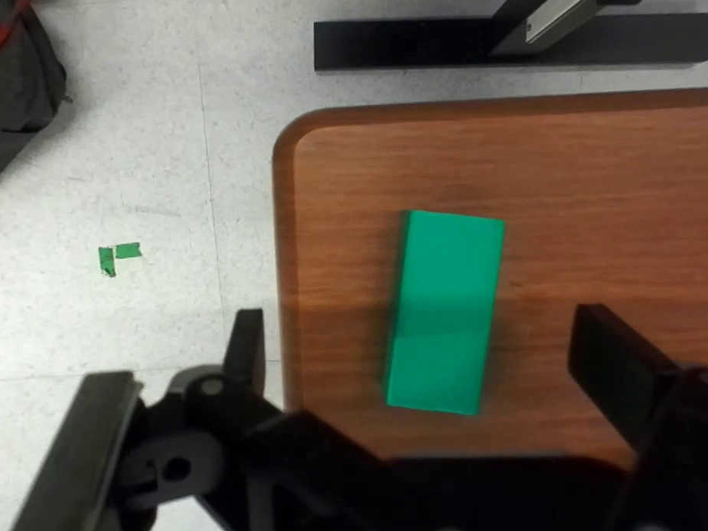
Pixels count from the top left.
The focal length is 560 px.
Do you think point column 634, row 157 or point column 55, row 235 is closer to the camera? point column 634, row 157
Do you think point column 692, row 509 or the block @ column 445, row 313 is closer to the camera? point column 692, row 509
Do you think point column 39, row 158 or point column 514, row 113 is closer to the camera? point column 514, row 113
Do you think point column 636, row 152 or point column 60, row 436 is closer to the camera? point column 60, row 436
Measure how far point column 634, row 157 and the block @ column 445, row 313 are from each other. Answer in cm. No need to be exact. 8 cm
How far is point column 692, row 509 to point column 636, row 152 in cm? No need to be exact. 13 cm
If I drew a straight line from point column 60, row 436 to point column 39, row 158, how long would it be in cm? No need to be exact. 97 cm
